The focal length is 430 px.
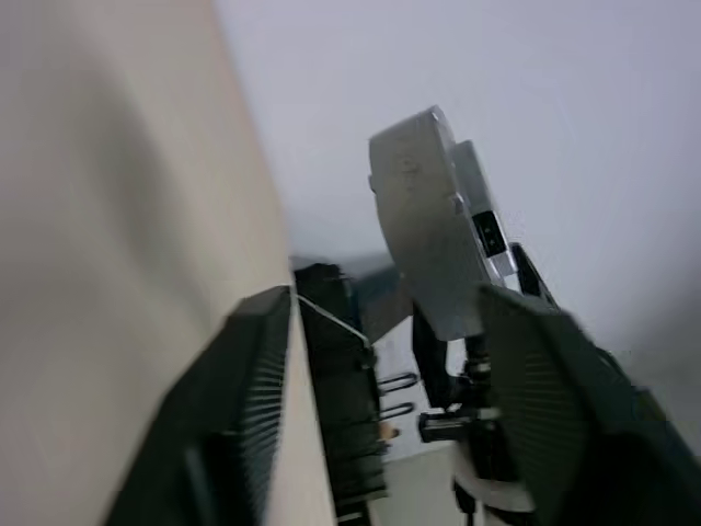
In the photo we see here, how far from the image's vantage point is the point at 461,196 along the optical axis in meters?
0.117

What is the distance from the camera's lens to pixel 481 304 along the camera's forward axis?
10.7 cm

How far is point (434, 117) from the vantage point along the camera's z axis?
0.415 feet

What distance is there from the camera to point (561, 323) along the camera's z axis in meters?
0.075

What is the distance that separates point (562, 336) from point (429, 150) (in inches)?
2.68

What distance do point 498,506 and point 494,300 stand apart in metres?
0.154

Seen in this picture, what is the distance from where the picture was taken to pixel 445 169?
0.117m

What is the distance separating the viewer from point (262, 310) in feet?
0.268

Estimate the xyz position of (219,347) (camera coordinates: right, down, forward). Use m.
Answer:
(-0.021, 0.014, 0.072)

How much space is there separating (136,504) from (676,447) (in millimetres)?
73

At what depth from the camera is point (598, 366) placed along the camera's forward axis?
68mm

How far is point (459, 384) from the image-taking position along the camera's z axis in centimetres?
20.4

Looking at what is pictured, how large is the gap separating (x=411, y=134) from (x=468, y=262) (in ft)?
0.136

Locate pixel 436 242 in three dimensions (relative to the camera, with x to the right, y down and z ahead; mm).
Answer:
(25, -6, 119)

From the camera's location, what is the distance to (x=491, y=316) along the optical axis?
10.0 cm

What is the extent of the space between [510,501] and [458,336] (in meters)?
0.115

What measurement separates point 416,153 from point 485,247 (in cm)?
3.3

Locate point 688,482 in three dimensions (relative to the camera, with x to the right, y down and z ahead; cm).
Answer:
(4.4, 2.8, 5.5)
